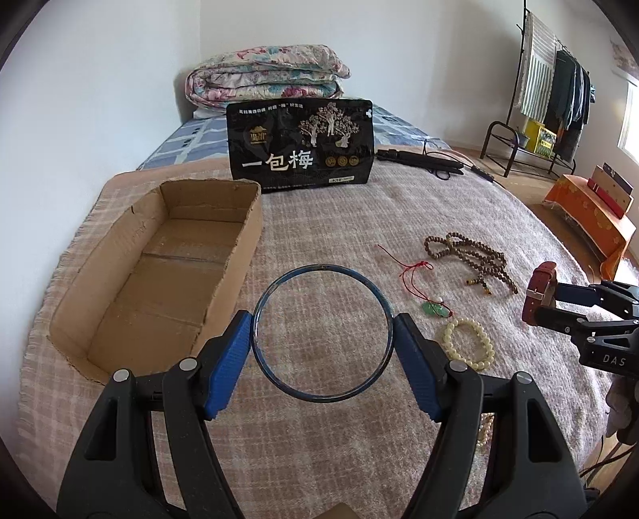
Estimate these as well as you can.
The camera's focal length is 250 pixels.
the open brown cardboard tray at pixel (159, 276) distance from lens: 9.6in
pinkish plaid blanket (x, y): (344, 211)
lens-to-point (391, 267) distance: 11.0in
